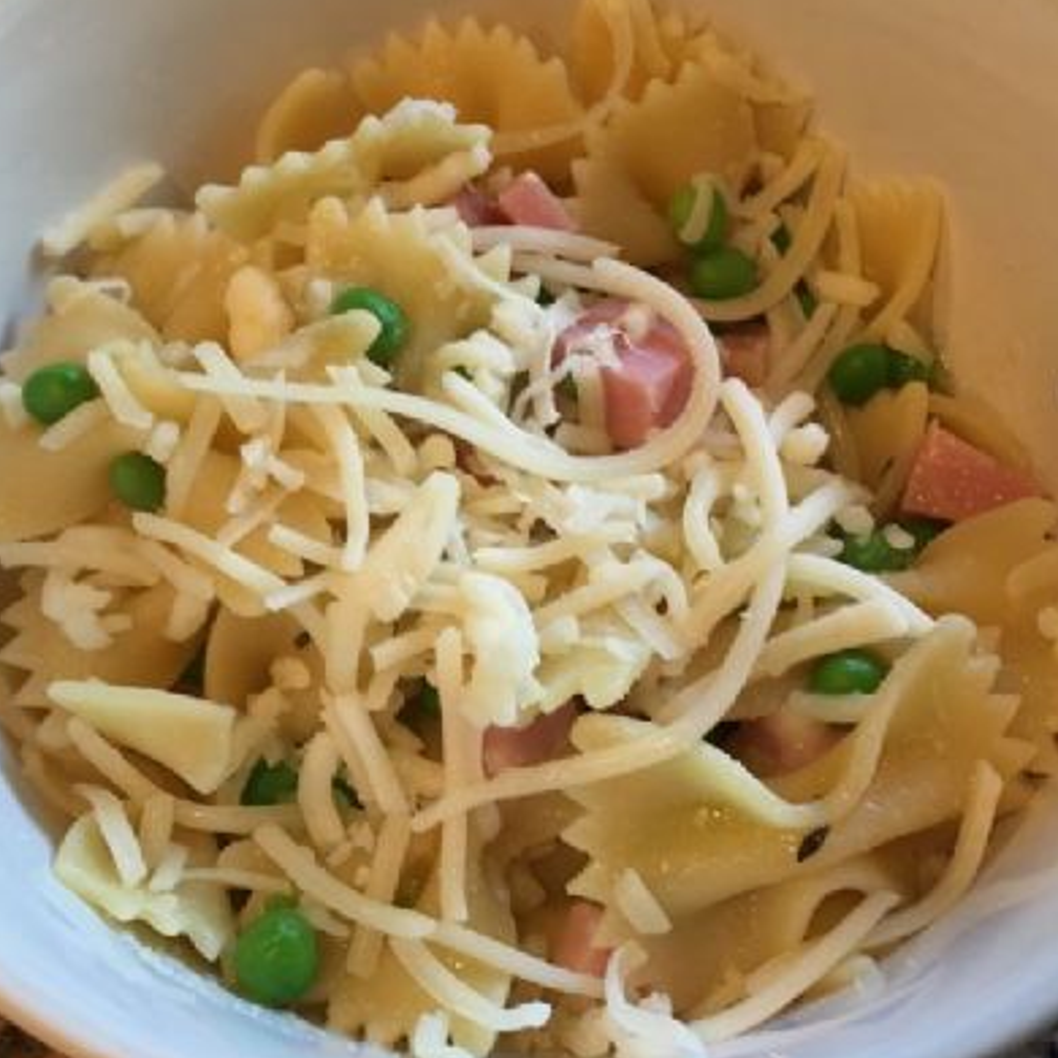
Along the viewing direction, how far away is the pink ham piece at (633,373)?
roughly 0.341 metres

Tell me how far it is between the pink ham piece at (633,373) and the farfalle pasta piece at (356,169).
roughly 0.044 metres

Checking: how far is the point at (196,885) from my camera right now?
roughly 0.320 metres

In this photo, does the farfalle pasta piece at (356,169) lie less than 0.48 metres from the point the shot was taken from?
yep

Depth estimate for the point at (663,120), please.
roughly 0.363 metres

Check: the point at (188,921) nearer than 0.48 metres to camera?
yep

